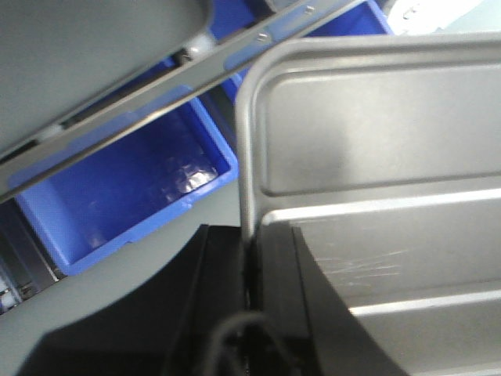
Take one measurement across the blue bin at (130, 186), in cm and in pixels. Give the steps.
Actual size ≈ 33.9 cm
Endpoints: (39, 238), (222, 136)
Size in pixels = √((222 − 39)² + (238 − 136)²) = 210 px
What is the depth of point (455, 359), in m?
0.165
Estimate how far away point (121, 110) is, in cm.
29.0
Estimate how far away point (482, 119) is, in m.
0.136
